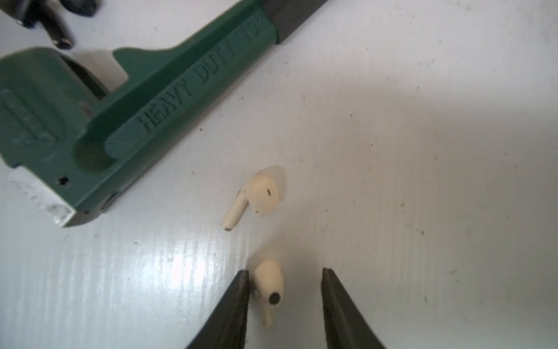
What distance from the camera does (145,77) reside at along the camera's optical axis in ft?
0.258

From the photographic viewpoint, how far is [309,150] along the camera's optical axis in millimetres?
102

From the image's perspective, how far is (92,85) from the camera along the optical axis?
0.083m

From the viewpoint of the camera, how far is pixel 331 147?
10.2 cm

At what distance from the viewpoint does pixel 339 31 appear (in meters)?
0.104

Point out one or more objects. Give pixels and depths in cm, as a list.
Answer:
- white earbud (268, 287): 9.2 cm
- dark green wrench (120, 120): 8.1 cm

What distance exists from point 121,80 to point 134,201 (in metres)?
0.056

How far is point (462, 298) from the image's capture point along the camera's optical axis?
0.106 metres

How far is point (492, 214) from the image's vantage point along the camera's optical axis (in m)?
0.108

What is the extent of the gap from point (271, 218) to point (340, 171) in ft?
0.139

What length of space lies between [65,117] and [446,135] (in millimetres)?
175

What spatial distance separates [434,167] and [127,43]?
168mm

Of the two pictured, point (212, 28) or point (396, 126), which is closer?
point (212, 28)

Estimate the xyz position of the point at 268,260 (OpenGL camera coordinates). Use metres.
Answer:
(-0.009, -0.043, -0.099)

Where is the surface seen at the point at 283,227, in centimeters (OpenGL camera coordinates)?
(-0.1, -2.8, -10.0)

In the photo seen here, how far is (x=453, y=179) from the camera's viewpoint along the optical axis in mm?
107
